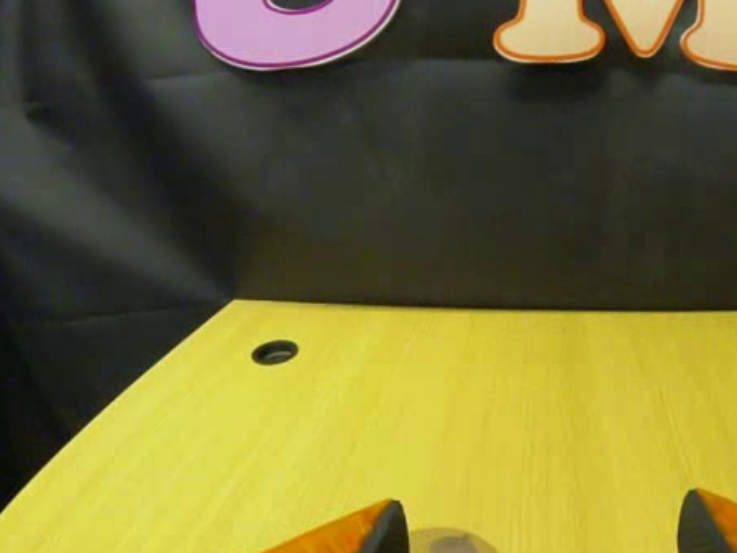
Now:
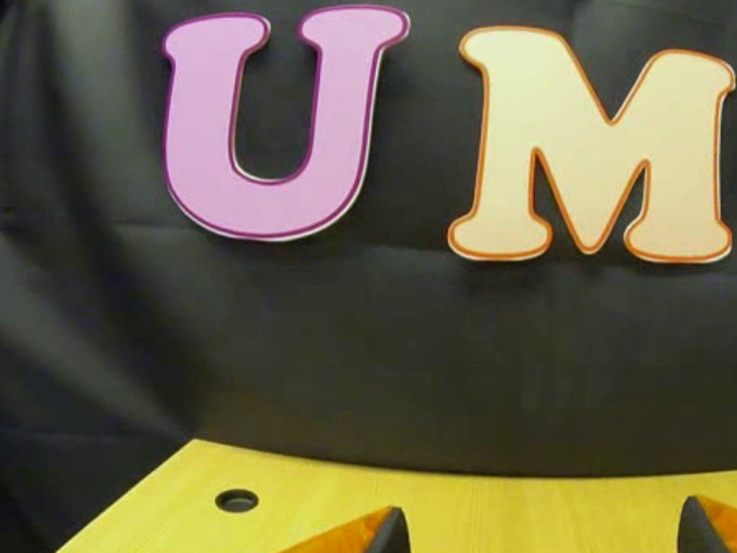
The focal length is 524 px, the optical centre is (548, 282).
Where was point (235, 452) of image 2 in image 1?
[277, 306]
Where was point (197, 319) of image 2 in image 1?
[234, 162]
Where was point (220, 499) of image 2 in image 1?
[258, 353]
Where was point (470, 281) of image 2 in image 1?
[518, 94]
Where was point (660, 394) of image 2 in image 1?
[727, 220]
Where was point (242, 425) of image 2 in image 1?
[284, 276]
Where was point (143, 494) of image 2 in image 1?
[175, 361]
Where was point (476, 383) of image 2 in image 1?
[531, 205]
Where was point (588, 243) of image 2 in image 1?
[643, 46]
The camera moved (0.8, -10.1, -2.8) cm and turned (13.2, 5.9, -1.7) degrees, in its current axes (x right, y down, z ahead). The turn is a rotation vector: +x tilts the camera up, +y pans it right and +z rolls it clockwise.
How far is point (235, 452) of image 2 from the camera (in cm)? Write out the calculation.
Match in image 1: (277, 306)
Lens distortion: too large to triangulate
Depth by eye: about 56.6 cm
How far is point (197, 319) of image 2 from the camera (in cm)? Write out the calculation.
Match in image 1: (234, 162)
Lens distortion: too large to triangulate
Depth by eye: about 53.0 cm
